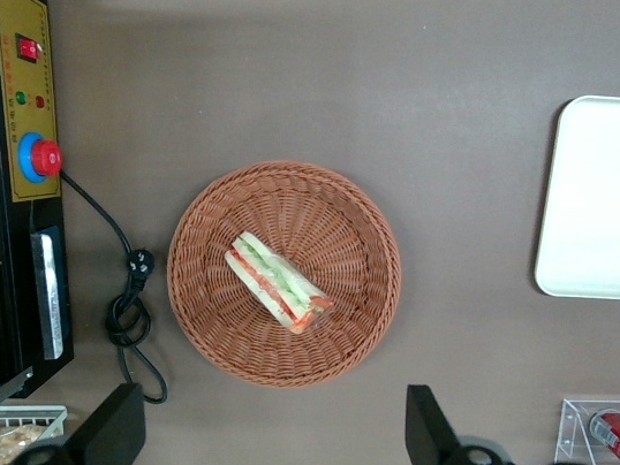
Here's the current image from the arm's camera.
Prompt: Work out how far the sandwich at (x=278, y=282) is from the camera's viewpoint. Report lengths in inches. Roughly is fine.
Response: 20 in

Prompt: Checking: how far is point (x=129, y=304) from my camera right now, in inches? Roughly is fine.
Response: 24 in

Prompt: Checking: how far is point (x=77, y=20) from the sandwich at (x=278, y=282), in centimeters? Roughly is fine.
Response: 41 cm

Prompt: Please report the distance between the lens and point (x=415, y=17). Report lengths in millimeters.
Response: 561 mm

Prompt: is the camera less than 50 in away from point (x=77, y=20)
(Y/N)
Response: Y

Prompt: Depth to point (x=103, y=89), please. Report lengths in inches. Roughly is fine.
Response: 23 in

